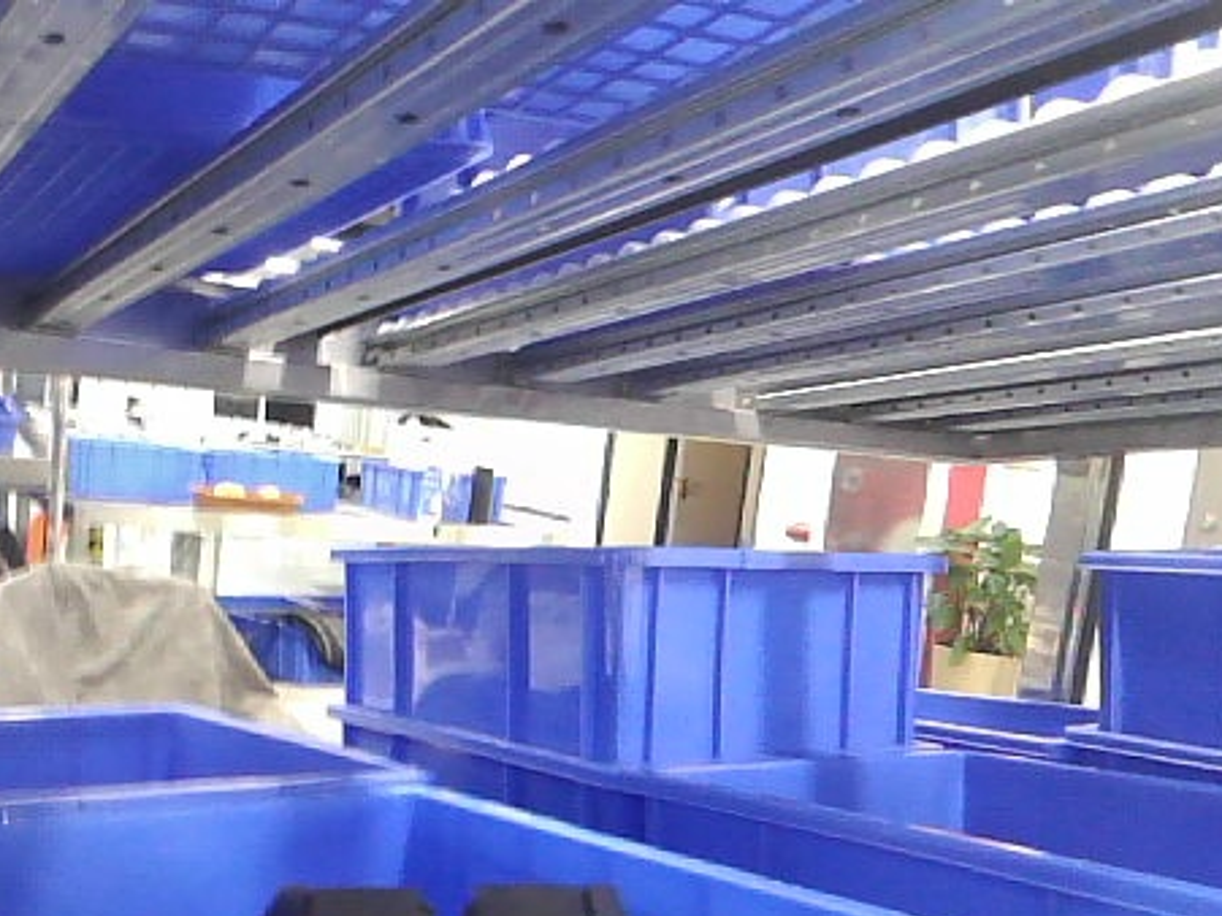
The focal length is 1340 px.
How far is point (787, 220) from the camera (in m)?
0.775
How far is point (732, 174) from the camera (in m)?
0.640
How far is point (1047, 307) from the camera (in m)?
0.974
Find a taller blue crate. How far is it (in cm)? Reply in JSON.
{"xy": [632, 657], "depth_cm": 92.9}
